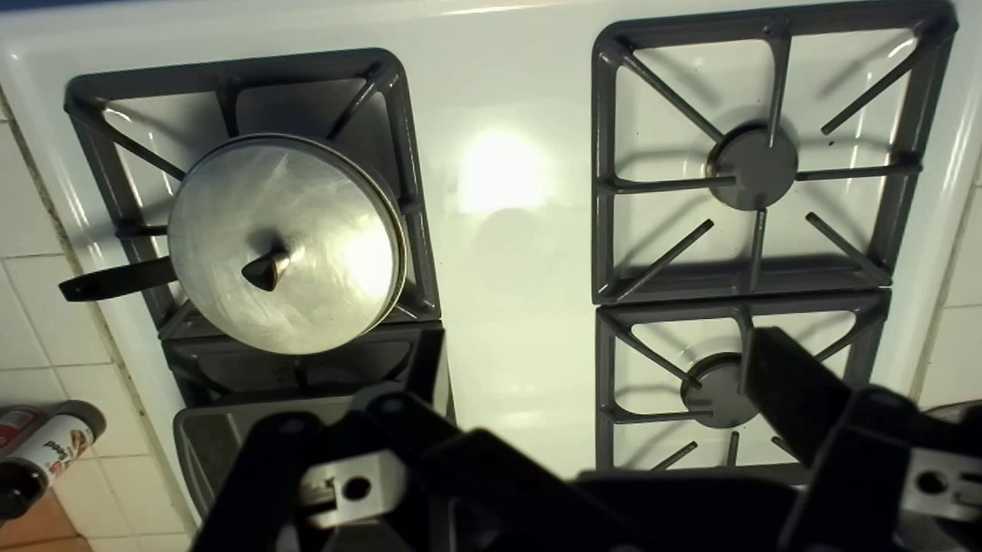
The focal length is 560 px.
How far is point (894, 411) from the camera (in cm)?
11.2
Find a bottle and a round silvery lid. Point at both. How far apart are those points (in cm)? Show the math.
Bottle: pixel (42, 457), depth ≈ 49.0 cm
Round silvery lid: pixel (285, 231), depth ≈ 37.6 cm
Difference in the image plane ≈ 31.5 cm
Depth difference = 49.0 - 37.6 = 11.4 cm
Distance = √(difference in the image plane² + depth difference²) = √(31.5² + 11.4²) = 33.5 cm
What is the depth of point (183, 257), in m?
0.385
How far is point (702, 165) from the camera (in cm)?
47.3
